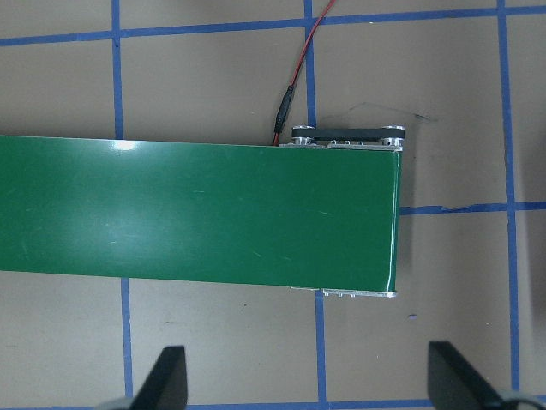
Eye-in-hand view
[request] depth of the spot at (270, 123)
Measure in millimeters. A rough figure will do. Write numbers in words.
[reply] four hundred ninety-six millimetres
[request] The spot at (150, 28) and the spot at (380, 162): which one is nearer to the camera?
[reply] the spot at (380, 162)
[request] The spot at (255, 159) from the spot at (270, 123), distance? Measure in millimeters. A rough figure will do. Write numbers in words.
[reply] eighty-six millimetres
[request] What is the direct line distance between the spot at (147, 214) and the spot at (150, 28)? Measure in millimeters. A rough figure will do. Write numbers in words.
[reply] two hundred forty-one millimetres
[request] is the camera less than 900 millimetres away from the spot at (426, 87)
(yes/no)
[reply] yes
[request] The spot at (152, 235) is how far from the camera? Measure in millimeters. A rough figure will do. Write numbers in words.
[reply] four hundred thirty-nine millimetres
